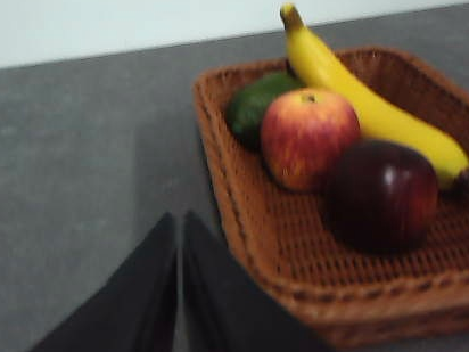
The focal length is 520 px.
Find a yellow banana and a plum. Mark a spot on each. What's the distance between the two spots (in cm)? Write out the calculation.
Yellow banana: at (367, 104), depth ≈ 39.6 cm
Plum: at (383, 195), depth ≈ 28.5 cm
Difference in the image plane ≈ 5.9 cm
Depth difference = 39.6 − 28.5 = 11.1 cm
Total distance = √(difference in the image plane² + depth difference²) = √(5.9² + 11.1²) = 12.6 cm
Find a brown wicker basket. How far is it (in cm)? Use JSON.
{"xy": [286, 258], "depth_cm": 31.6}
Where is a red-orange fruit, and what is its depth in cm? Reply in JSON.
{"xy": [310, 138], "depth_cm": 34.1}
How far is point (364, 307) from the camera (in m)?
0.219
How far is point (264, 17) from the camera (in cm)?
75.0
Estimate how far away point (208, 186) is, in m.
0.415
